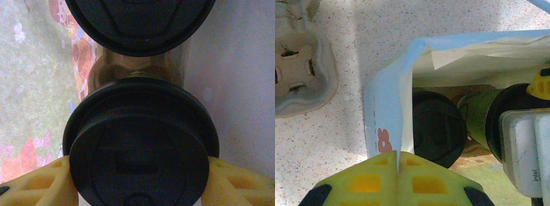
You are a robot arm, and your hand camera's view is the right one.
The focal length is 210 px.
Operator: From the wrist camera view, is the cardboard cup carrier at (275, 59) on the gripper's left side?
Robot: yes
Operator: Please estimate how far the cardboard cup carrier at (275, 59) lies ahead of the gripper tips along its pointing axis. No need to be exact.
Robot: About 18 cm along the axis.
